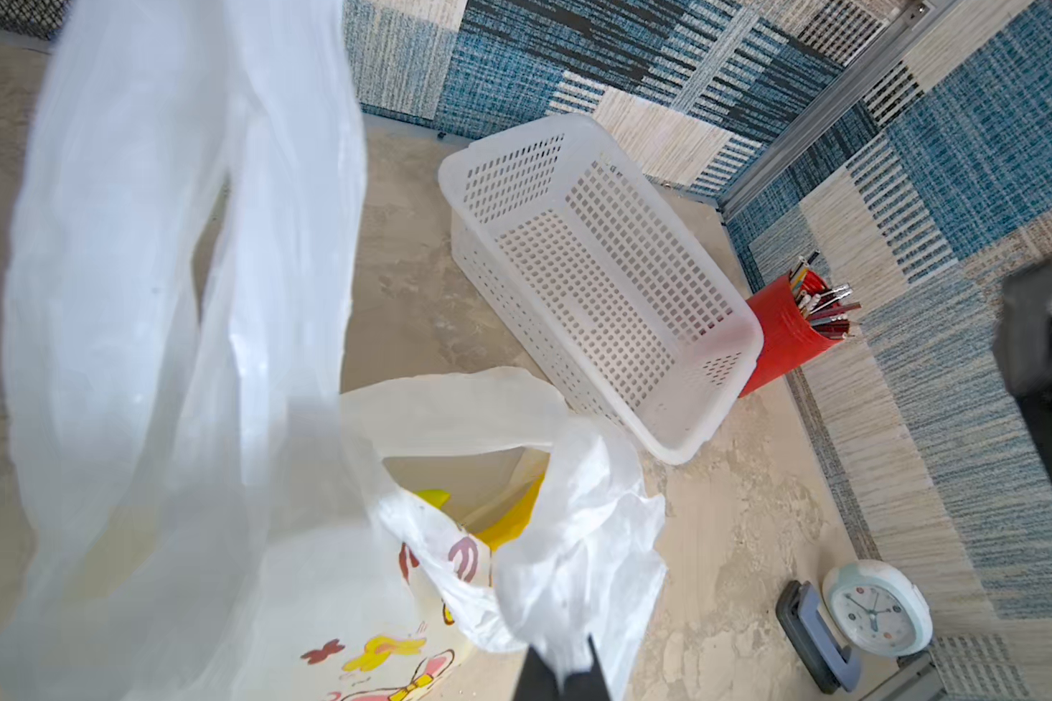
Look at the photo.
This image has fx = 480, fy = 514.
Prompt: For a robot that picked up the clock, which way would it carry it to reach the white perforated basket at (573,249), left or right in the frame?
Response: Left

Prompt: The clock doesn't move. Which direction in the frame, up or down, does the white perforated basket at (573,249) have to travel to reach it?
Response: Down

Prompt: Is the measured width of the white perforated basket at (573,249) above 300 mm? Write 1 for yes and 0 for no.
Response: 1

